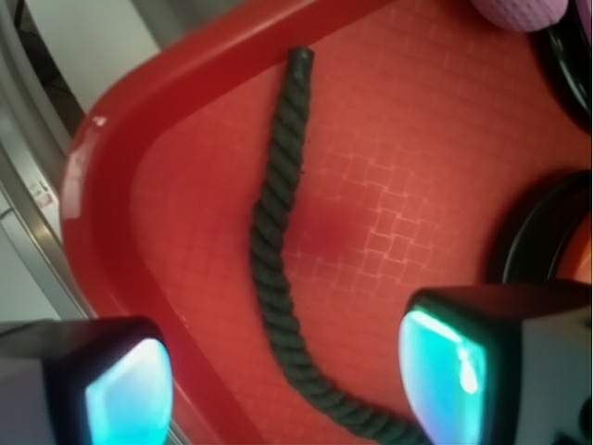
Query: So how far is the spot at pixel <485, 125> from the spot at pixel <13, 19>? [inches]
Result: 7.6 in
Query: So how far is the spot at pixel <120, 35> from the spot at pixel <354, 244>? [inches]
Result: 4.7 in
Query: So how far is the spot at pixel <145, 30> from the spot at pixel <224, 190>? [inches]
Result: 2.7 in
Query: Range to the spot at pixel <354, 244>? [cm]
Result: 11.6 cm
